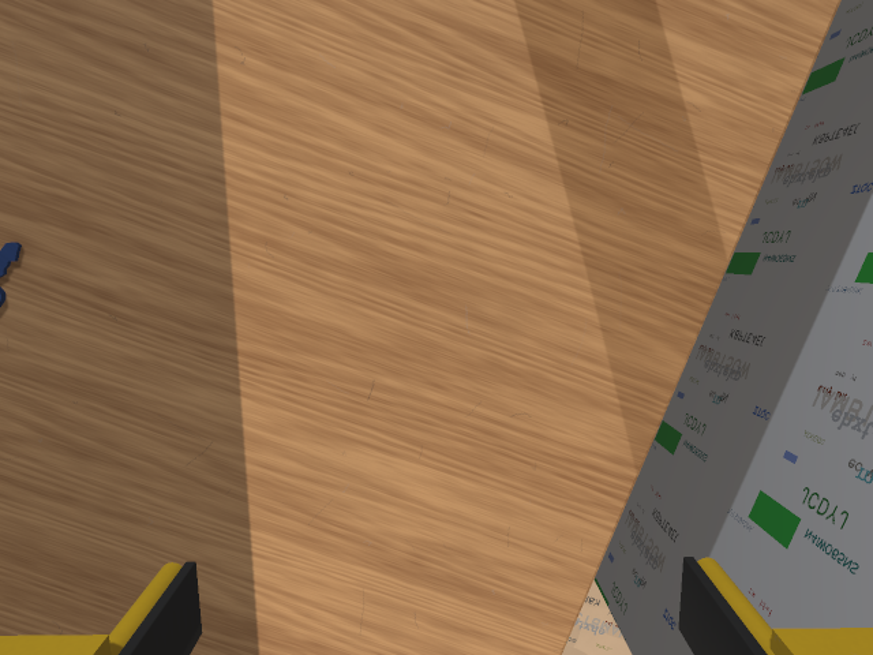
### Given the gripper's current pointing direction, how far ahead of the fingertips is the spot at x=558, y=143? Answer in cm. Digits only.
18.8

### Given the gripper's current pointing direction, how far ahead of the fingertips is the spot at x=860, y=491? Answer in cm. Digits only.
28.9

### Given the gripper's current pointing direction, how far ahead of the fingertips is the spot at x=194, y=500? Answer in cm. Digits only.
17.7

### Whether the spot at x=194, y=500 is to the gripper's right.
no

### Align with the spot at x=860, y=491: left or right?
right

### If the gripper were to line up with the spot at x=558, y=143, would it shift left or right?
right

